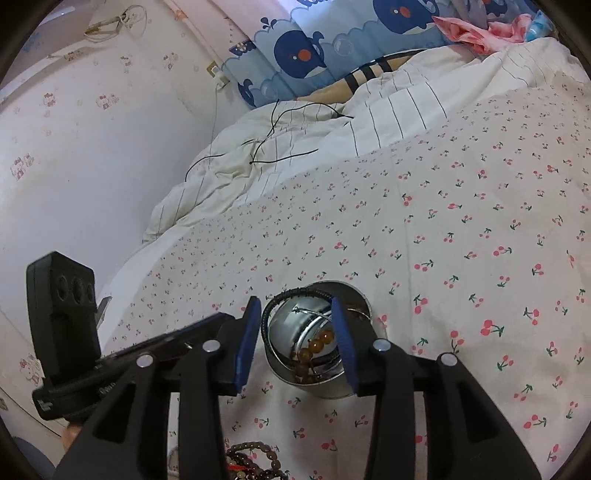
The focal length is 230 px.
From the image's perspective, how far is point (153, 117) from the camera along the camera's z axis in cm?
81.9

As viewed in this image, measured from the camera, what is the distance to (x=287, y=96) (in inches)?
32.76

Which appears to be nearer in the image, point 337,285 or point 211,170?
point 337,285

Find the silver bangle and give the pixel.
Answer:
(314, 314)

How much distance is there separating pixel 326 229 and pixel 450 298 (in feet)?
0.690

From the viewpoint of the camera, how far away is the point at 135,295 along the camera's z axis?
0.443 metres

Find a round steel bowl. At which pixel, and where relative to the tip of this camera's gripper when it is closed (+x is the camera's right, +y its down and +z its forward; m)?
[357,294], offset (0.047, 0.001, 0.046)

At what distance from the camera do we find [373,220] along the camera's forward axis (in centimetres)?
28.1

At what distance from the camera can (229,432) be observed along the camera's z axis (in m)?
0.177

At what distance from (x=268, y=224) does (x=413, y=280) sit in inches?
12.74

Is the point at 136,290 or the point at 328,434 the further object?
the point at 136,290

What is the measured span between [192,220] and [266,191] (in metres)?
0.284

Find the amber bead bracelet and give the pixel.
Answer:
(314, 349)

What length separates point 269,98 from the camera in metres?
0.846

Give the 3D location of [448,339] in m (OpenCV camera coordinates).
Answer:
(0.111, 0.067, 0.129)

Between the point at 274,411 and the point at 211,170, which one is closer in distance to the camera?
the point at 274,411

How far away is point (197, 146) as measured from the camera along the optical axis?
999 millimetres

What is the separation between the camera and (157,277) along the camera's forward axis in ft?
1.586

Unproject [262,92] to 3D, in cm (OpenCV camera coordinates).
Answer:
(-15.2, -68.7, 82.8)

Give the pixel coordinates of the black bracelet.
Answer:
[292, 295]

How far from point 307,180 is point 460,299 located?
39.1 cm
